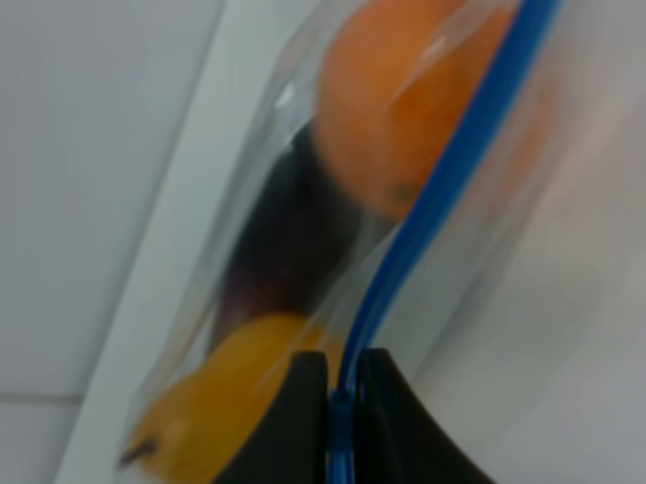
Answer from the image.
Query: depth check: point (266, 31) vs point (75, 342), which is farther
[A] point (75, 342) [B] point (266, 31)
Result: [A] point (75, 342)
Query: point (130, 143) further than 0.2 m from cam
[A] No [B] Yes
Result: [B] Yes
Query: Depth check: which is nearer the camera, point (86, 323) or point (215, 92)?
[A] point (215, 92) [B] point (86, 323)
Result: [A] point (215, 92)
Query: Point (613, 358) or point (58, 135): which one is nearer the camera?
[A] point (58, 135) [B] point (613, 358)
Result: [B] point (613, 358)
